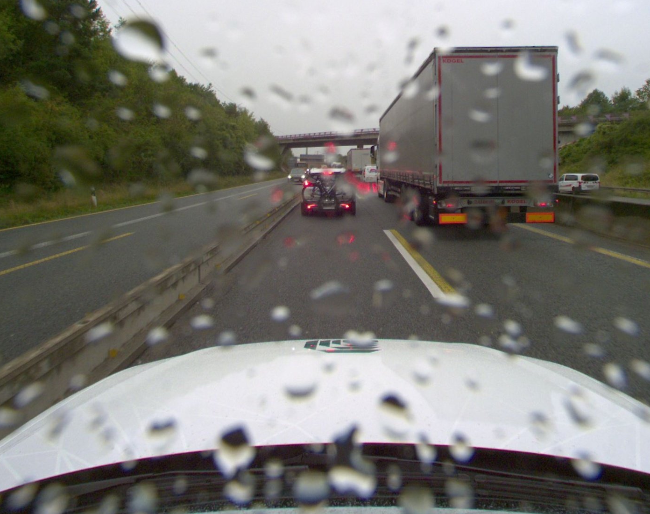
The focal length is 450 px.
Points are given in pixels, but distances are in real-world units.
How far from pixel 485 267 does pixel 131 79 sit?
35.2 metres

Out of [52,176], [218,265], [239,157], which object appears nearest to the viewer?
[218,265]

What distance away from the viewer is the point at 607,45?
793 centimetres

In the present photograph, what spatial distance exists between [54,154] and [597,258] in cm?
2207

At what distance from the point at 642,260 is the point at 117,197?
808 inches

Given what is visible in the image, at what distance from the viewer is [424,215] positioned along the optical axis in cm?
931

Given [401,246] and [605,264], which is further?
[401,246]

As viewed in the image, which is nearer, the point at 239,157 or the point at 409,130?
the point at 409,130

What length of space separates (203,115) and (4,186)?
132 ft

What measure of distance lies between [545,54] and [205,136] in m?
40.9

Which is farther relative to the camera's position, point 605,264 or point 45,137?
point 45,137

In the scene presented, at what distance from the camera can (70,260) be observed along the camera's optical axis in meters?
7.90

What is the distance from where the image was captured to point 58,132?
68.1 ft

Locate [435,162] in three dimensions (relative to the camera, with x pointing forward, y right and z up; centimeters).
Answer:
(898, 226, 191)

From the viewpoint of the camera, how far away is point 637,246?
8483mm

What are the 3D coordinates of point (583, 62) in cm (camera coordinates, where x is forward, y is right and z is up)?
(824, 509, 374)

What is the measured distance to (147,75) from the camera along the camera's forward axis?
3758 cm

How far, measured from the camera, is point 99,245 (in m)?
9.55

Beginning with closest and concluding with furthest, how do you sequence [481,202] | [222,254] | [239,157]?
[222,254], [481,202], [239,157]

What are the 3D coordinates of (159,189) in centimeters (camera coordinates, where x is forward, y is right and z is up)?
(2838, -1037, 425)

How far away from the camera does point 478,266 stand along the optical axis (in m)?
6.99

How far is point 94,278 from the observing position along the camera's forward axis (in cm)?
662

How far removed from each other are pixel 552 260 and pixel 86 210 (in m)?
15.9
